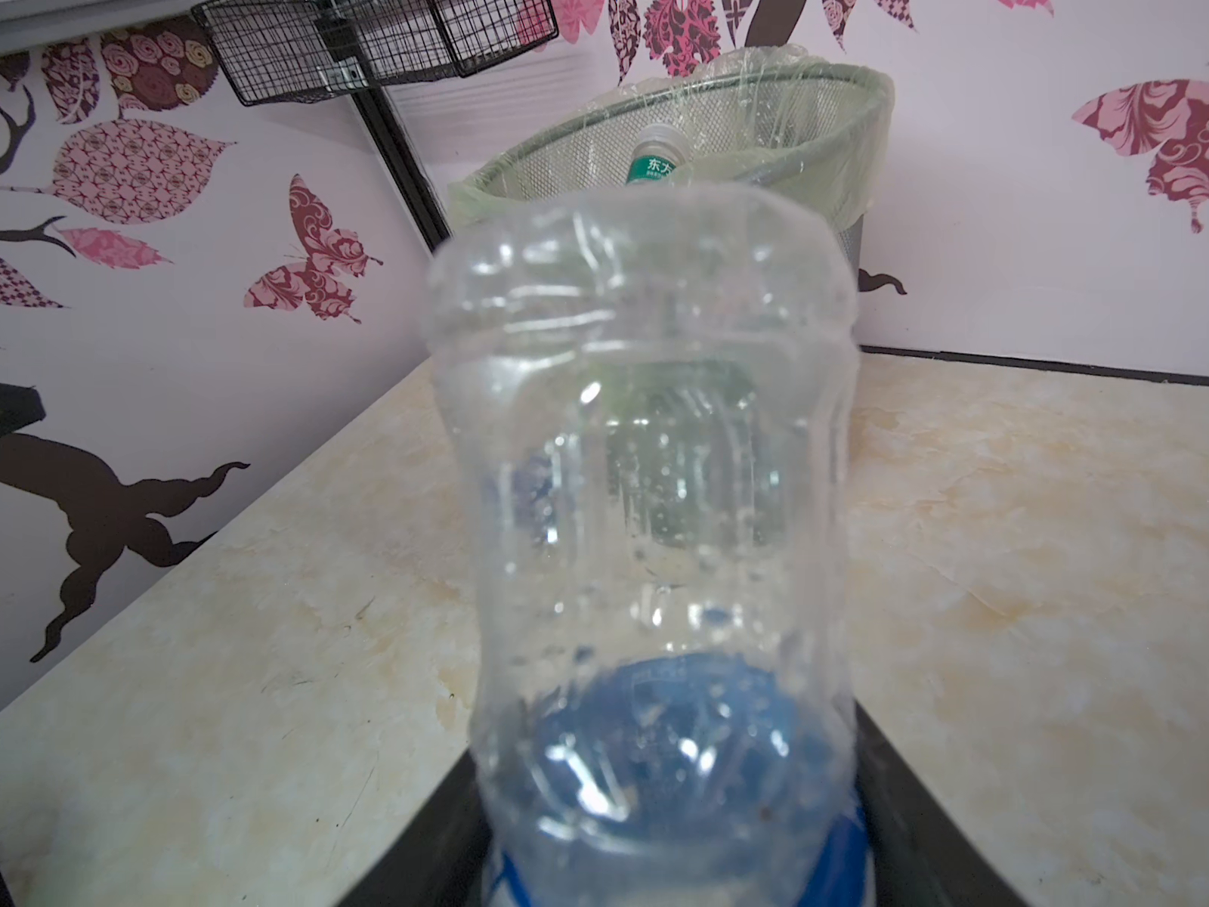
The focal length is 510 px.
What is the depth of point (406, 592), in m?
0.471
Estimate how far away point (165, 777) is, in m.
0.391
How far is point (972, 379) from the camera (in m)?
0.511
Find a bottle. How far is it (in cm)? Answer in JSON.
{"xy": [661, 149], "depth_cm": 42.6}
